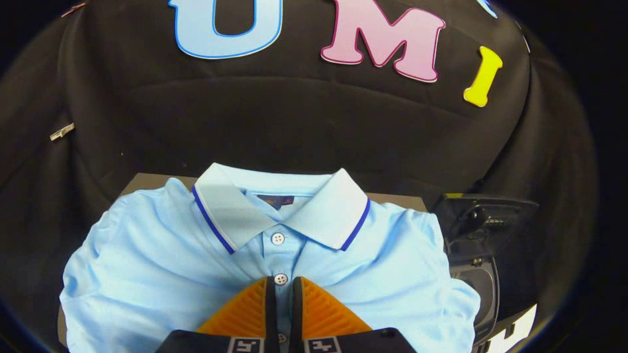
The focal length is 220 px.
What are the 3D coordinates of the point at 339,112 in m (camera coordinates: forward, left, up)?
(0.613, -0.077, 0.218)

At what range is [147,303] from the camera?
3.73 inches

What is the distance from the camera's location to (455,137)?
691mm

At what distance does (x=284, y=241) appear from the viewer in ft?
0.53

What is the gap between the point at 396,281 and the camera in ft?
0.47

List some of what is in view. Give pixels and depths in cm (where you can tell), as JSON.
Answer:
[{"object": "small light tag", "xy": [61, 131]}, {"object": "light blue polo shirt", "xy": [156, 271], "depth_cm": 12.1}, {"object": "small dark washing machine", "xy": [484, 287]}]

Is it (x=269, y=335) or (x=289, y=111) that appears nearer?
(x=269, y=335)

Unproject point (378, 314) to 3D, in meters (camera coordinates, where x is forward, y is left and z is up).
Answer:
(0.118, -0.050, -0.109)

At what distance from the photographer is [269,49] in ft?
1.52

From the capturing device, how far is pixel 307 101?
58.3 cm

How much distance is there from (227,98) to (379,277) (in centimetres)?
60.1

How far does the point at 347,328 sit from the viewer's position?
2.88 inches

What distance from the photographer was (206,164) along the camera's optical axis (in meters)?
0.69

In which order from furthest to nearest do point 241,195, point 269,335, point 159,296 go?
point 241,195 → point 159,296 → point 269,335

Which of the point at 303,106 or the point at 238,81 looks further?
the point at 303,106

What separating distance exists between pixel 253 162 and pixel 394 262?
0.63 m

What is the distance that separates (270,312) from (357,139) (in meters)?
0.66

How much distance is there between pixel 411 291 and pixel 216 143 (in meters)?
0.68
